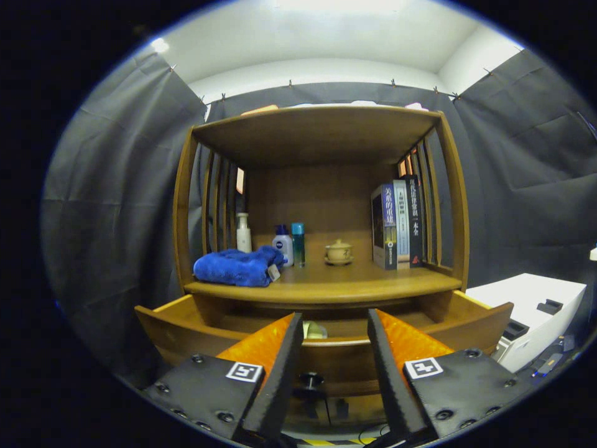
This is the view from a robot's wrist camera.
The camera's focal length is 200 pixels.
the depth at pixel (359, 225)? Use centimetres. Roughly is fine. Close to 66cm.
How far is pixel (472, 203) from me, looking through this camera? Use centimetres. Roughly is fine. That's 91cm.
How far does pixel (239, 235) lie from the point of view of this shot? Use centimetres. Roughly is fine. Estimated at 63cm.
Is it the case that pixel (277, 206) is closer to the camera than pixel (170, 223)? Yep.
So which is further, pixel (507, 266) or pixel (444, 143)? Pixel (507, 266), it's more distant.
